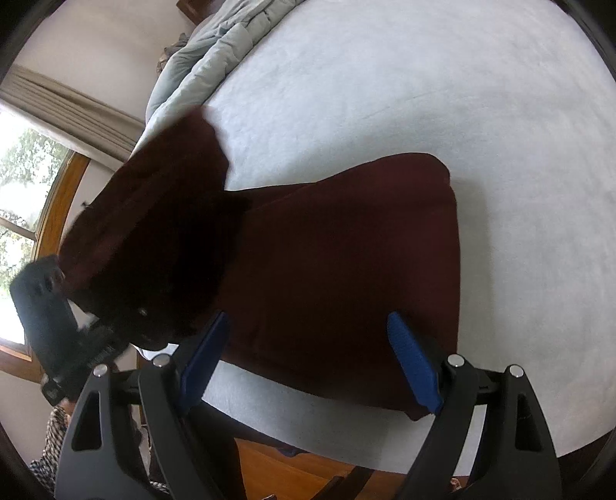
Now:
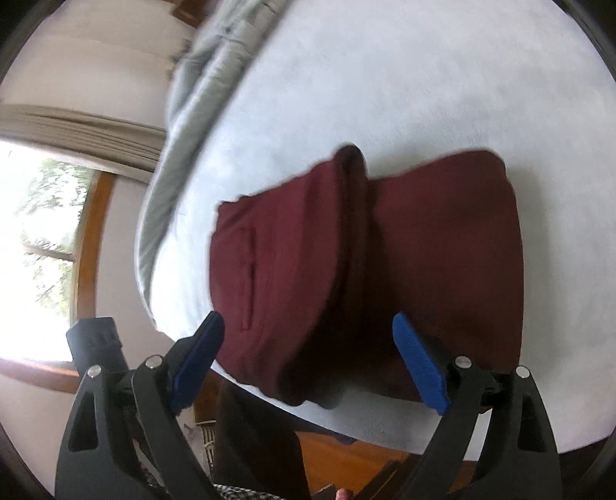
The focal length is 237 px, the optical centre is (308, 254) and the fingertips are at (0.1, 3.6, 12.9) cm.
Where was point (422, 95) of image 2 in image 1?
[382, 111]
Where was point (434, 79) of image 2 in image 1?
[397, 97]
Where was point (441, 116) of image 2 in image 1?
[395, 130]
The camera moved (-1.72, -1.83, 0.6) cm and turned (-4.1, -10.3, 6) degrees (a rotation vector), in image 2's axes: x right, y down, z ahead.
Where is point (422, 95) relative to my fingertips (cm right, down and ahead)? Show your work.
In image 1: (382, 111)
Lens distortion: too large to triangulate
Estimated depth ≈ 17.8 cm
Right of the camera ≈ 11.5 cm
Down from the camera ≈ -16.0 cm
From the fingertips = (right, down, depth) - fingertips = (11.5, -16.0, 17.8) - (0.1, 3.6, 12.9) = (11.4, -19.6, 4.9) cm
Between the fingers? no
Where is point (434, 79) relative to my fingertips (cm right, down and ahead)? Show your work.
In image 1: (397, 97)
Lens distortion: too large to triangulate
Estimated depth ≈ 16.7 cm
Right of the camera ≈ 12.9 cm
Down from the camera ≈ -18.0 cm
From the fingertips = (right, down, depth) - fingertips = (12.9, -18.0, 16.7) - (0.1, 3.6, 12.9) = (12.8, -21.6, 3.8) cm
Between the fingers? no
